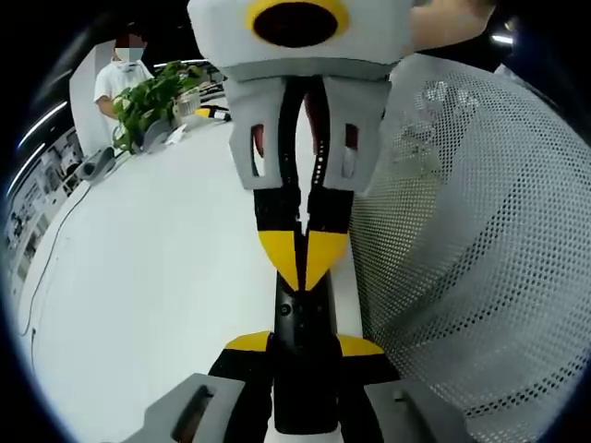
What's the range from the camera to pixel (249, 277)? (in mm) 153
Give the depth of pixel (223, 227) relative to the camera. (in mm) 190
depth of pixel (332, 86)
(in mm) 64
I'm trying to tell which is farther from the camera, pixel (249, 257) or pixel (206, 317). pixel (249, 257)
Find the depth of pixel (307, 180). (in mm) 247
